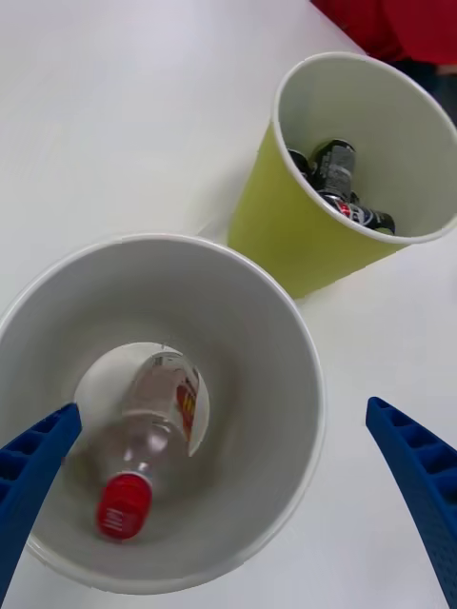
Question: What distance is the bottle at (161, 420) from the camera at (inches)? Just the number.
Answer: 10.9

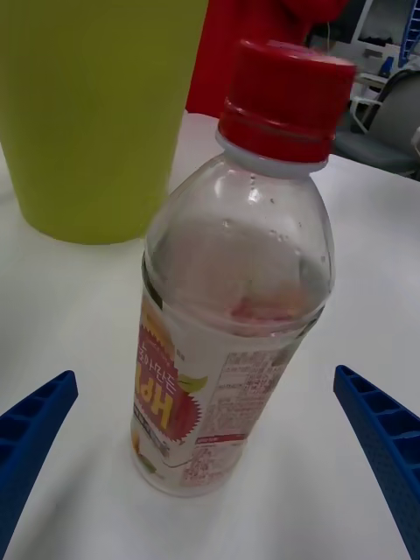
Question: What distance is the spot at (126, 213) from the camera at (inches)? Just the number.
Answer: 13.4

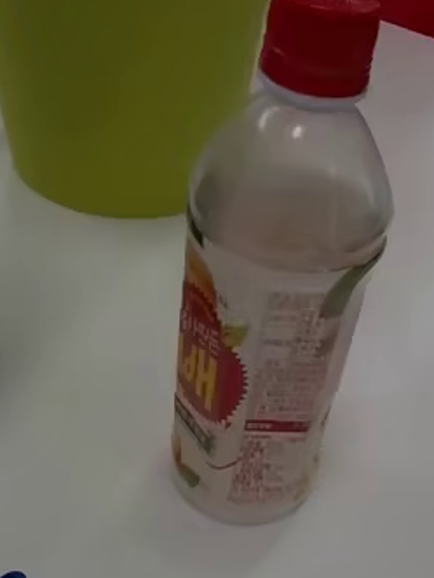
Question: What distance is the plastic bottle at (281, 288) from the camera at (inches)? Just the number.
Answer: 8.4

